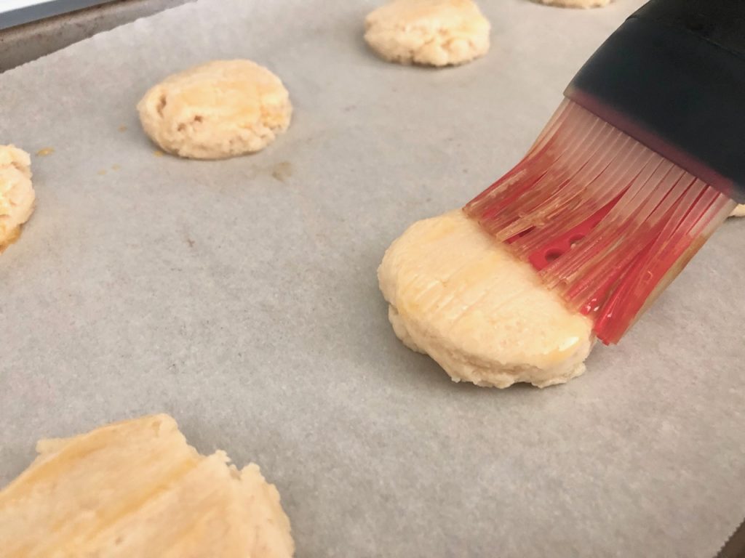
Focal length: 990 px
What would you say the width of the red silicone bristle is?
A) 0.136 m
B) 0.246 m
C) 0.041 m
D) 0.075 m
C
Measure the cookie dough ball @ (479, 308) for me, longest side.
A) 0.029 m
B) 0.120 m
C) 0.047 m
D) 0.075 m
C
The red silicone bristle is how far from the camera?
A) 0.408 m
B) 0.103 m
C) 0.811 m
D) 0.205 m
D
i need the depth for the cookie dough ball @ (479, 308)
A) 0.200 m
B) 0.378 m
A
